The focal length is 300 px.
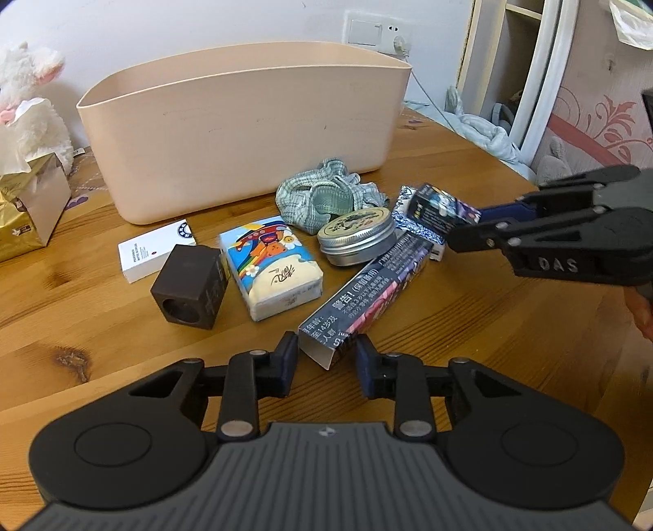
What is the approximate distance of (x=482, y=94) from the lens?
722 millimetres

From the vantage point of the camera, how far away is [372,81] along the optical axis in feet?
0.693

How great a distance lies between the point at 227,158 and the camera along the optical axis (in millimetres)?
210

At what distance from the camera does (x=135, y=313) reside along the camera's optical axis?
174 millimetres

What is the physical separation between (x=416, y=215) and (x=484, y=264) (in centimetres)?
7.8

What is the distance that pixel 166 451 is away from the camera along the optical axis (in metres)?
0.048

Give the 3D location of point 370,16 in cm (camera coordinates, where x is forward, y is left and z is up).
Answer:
(44.7, -8.4, 49.5)

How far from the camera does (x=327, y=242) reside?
193 mm

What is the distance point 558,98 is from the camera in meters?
0.475

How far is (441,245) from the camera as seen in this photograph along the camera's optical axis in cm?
21.2

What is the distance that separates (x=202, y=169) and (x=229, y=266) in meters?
0.078

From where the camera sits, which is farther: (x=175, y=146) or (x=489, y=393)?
(x=175, y=146)

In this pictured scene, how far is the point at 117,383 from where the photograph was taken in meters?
0.139

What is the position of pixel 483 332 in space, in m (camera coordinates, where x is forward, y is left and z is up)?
(0.186, -0.106, -0.045)

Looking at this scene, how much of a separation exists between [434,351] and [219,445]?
5.88 inches

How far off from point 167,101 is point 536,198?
0.253 meters

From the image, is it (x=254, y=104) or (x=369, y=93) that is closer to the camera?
(x=254, y=104)

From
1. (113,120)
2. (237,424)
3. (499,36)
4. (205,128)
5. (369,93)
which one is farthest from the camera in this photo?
(499,36)

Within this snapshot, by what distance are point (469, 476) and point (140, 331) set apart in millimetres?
190

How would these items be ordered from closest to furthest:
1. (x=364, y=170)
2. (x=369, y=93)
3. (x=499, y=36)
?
(x=369, y=93)
(x=364, y=170)
(x=499, y=36)

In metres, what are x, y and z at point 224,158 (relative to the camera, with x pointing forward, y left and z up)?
(0.208, 0.077, 0.081)

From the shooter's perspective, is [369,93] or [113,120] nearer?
[113,120]

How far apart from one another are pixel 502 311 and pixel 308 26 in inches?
21.17
